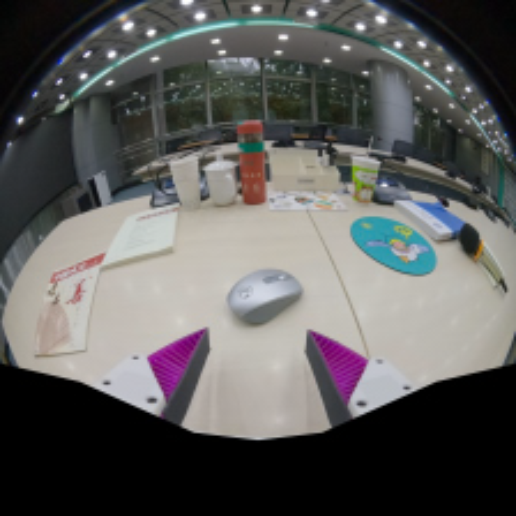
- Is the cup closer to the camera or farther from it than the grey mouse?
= farther
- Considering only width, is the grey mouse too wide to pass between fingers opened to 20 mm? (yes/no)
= yes
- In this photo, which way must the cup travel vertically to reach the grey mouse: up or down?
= down
